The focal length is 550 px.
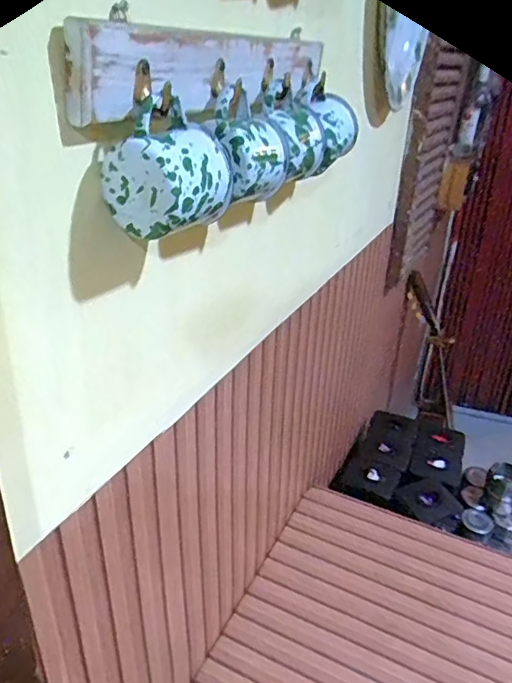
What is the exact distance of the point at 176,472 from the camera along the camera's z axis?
61.8 cm

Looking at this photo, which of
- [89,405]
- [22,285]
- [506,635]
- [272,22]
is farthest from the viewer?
[506,635]

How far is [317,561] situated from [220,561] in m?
0.260

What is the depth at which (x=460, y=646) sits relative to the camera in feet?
2.837

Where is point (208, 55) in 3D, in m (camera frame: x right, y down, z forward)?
(-0.039, -0.233, 0.447)

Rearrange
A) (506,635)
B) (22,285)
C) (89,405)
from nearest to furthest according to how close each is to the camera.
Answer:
(22,285) < (89,405) < (506,635)

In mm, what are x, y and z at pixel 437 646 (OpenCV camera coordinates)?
(286, 481, 865)

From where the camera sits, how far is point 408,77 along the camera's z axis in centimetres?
101.6

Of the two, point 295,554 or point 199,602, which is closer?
point 199,602

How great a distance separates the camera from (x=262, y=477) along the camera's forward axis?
90.3cm

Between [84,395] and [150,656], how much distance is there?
401mm

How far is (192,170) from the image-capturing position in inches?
14.88

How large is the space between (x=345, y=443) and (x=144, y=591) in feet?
2.861

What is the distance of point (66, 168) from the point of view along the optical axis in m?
0.367

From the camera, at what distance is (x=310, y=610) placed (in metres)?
0.909

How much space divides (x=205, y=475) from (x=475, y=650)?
1.782 ft

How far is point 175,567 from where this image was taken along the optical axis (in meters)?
0.673

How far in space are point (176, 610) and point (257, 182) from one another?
1.791ft

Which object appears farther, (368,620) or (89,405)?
(368,620)

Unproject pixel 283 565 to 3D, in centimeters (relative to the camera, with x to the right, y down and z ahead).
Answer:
(4.9, 40.4, 99.0)

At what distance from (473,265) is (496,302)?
278mm

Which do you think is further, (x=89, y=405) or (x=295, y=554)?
(x=295, y=554)

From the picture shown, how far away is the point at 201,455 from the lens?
670mm
